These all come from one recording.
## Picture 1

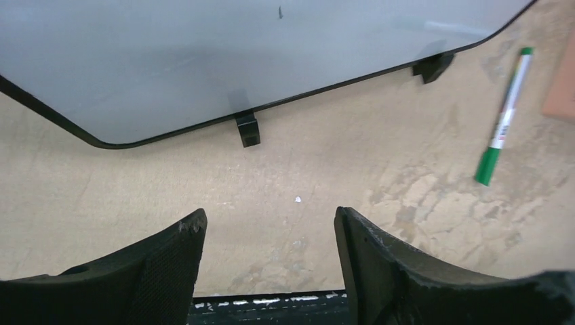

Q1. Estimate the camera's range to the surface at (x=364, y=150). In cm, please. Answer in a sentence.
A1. From where the picture was taken, the surface at (x=364, y=150) is about 26.1 centimeters away.

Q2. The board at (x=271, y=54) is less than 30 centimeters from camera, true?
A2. Yes.

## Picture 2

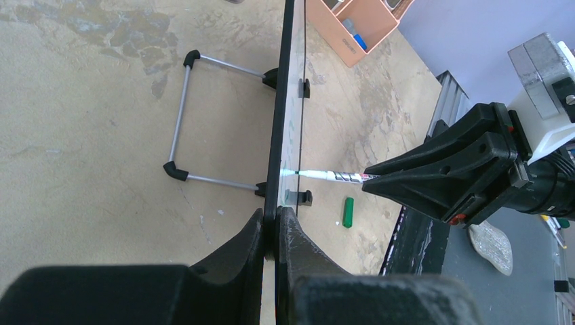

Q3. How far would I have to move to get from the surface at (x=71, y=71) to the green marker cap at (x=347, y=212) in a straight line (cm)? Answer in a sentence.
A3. Measured in 3D, the distance from the surface at (x=71, y=71) to the green marker cap at (x=347, y=212) is 35.1 centimeters.

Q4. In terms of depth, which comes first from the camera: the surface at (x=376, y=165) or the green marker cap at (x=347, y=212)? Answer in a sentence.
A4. In the depth comparison of the surface at (x=376, y=165) and the green marker cap at (x=347, y=212), the closer one is the surface at (x=376, y=165).

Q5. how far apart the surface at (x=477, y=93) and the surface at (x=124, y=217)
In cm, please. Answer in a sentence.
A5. The distance from the surface at (x=477, y=93) to the surface at (x=124, y=217) is 84.5 centimeters.

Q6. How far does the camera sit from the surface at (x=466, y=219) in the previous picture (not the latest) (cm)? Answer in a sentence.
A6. Seen from the camera, the surface at (x=466, y=219) in the previous picture (not the latest) lies at a depth of 32.9 centimeters.

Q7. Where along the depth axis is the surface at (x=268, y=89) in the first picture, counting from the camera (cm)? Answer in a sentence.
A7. The surface at (x=268, y=89) in the first picture is at a depth of 17.7 centimeters.

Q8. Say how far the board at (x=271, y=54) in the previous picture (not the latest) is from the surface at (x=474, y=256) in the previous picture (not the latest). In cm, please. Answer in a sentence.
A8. Measured point to point, the board at (x=271, y=54) in the previous picture (not the latest) and the surface at (x=474, y=256) in the previous picture (not the latest) are 35.5 centimeters apart.

